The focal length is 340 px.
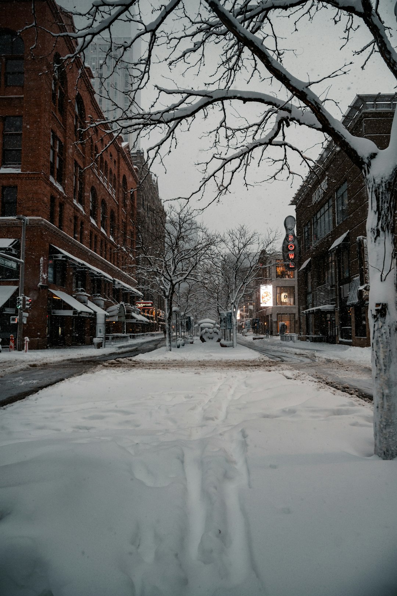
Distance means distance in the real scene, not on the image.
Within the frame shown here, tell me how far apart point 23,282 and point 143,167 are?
667 inches

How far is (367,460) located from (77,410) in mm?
4236

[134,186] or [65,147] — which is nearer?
[65,147]

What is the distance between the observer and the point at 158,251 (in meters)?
24.5

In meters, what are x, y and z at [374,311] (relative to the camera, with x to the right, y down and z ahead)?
(1.76, 0.13, 3.35)

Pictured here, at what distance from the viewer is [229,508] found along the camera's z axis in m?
2.61

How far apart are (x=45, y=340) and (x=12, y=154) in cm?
1299

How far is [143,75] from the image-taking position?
4969 millimetres

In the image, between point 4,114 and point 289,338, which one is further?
point 289,338

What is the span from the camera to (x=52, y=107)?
23906 millimetres

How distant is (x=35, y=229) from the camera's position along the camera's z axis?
22.0 metres

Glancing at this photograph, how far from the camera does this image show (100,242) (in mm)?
36156

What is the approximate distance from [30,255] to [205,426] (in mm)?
20979

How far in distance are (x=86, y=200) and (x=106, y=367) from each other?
2319cm

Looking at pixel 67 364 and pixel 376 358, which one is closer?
pixel 376 358

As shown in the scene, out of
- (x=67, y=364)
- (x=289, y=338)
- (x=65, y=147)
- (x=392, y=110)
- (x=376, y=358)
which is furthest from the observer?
(x=289, y=338)

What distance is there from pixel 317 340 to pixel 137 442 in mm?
32437

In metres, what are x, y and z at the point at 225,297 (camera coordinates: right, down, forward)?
(3.95, -0.11, 48.38)

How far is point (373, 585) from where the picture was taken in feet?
6.15

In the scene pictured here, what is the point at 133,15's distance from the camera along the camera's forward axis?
4.50 meters

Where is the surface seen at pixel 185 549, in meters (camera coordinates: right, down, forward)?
(-0.08, 1.63, 2.17)

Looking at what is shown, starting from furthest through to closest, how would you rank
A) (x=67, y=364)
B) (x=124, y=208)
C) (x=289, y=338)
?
1. (x=124, y=208)
2. (x=289, y=338)
3. (x=67, y=364)

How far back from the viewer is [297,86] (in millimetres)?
3643
